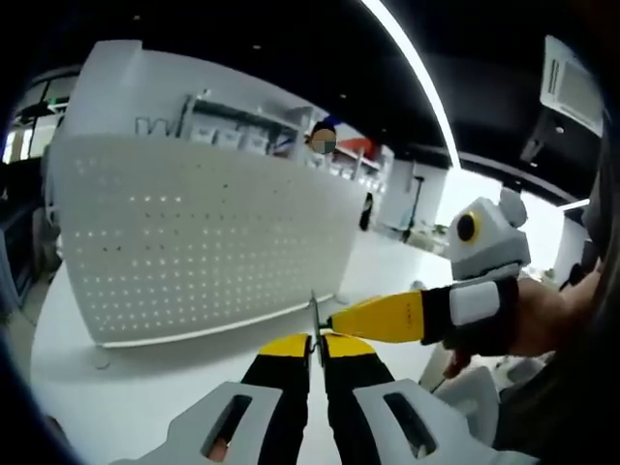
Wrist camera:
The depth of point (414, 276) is 40.1 inches.
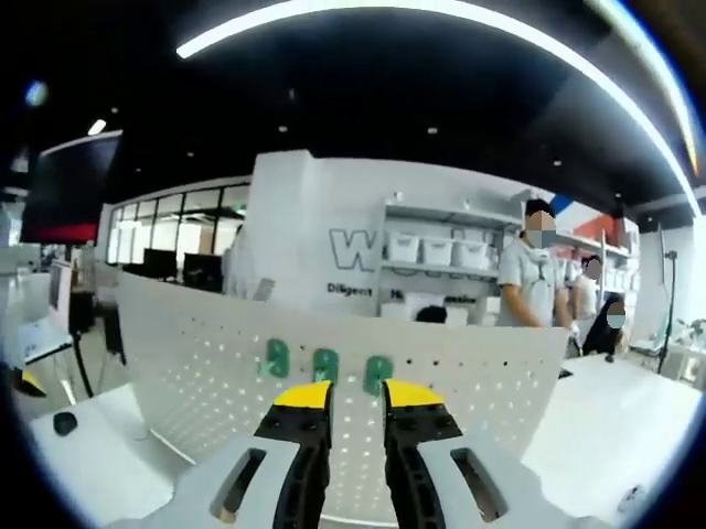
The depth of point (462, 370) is 7.7 inches.
